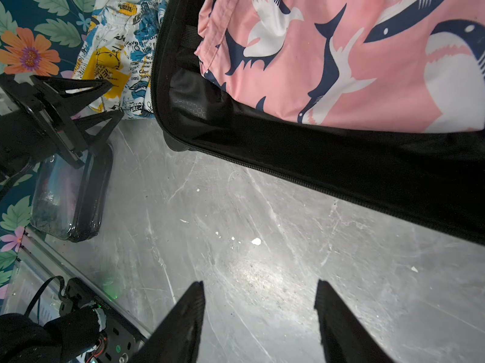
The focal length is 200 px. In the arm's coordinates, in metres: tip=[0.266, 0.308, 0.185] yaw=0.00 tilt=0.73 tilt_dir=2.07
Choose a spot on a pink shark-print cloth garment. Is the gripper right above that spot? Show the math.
Pink shark-print cloth garment: at (401, 66)
Going straight down, the gripper lands at: (311, 241)
Offset right in the image: about 0.092 m
Offset up in the image: about 0.148 m
Image right, in the arm's axes = (cos(yaw), sin(yaw)) = (cos(0.00), sin(0.00)) = (1.000, 0.000)
Image up, in the arm's axes = (-sin(yaw), cos(yaw)) = (0.000, 1.000)
Move = offset right * image right + offset up * image up = 0.092 * (1.000, 0.000) + 0.148 * (0.000, 1.000) = (0.092, 0.148) m
New position = tip + move = (0.266, 0.308) + (0.092, 0.148) = (0.358, 0.456) m
Distance to move = sqrt(0.092^2 + 0.148^2) = 0.174 m
Lined up (within 0.02 m)? 0.174 >= 0.02, so no
